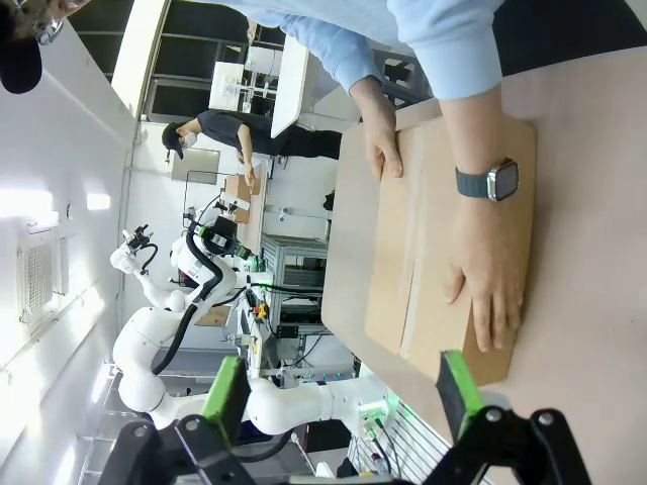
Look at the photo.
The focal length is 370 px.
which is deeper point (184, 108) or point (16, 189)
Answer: point (184, 108)
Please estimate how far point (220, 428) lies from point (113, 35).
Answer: around 5.98 m
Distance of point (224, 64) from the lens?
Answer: around 4.29 m
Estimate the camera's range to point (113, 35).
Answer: around 4.07 m
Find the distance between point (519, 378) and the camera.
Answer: around 0.42 m
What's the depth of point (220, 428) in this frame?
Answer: around 0.10 m
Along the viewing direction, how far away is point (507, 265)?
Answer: around 0.38 m
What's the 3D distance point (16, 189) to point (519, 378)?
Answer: around 2.73 m
